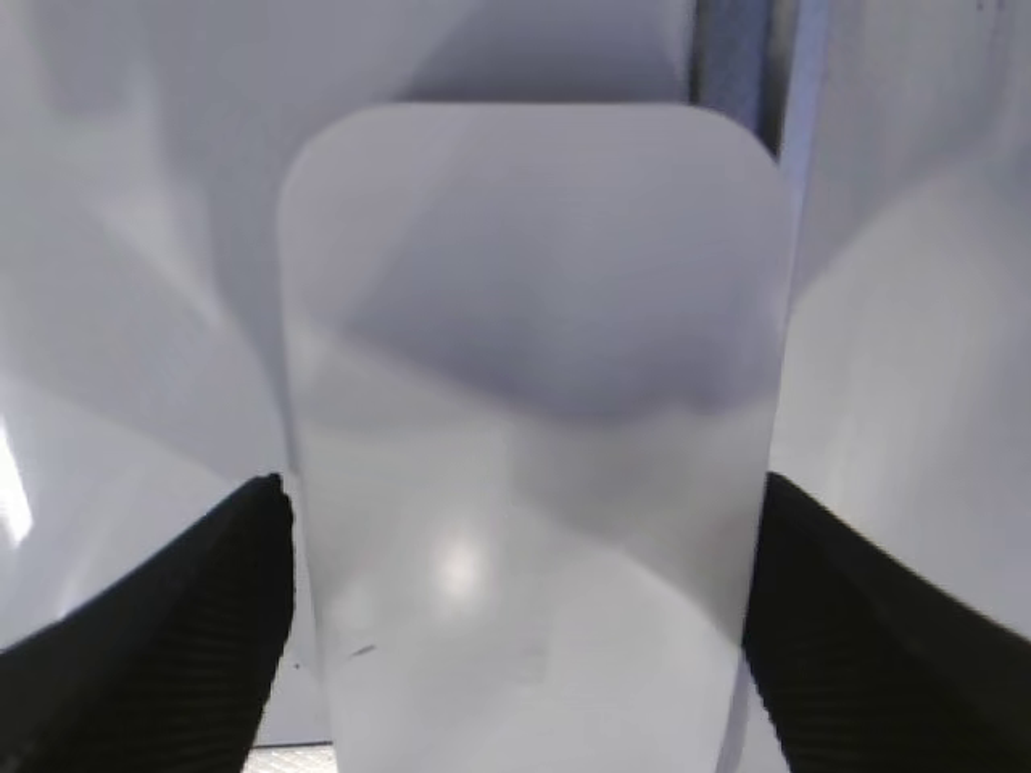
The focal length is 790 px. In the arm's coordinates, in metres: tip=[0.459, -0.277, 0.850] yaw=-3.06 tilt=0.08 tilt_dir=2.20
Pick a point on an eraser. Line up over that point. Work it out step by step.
Eraser: pixel (532, 371)
Going straight down, the gripper lands at: (511, 523)
Gap right in the image ~ 0.002 m
Gap up in the image ~ 0.032 m
Image right, in the arm's axes = (cos(yaw), sin(yaw)) = (cos(-3.06), sin(-3.06)) = (-0.997, -0.082)
Image up, in the arm's axes = (-sin(yaw), cos(yaw)) = (0.082, -0.997)
Move = gap right * image right + gap up * image up = 0.002 * (-0.997, -0.082) + 0.032 * (0.082, -0.997) = (0.001, -0.032) m
Goal = tip + move = (0.459, -0.277) + (0.001, -0.032) = (0.460, -0.309) m
Distance to move = sqrt(0.001**2 + (-0.032)**2) = 0.032 m
Lined up already (within 0.02 m)? 0.032 >= 0.02, so no
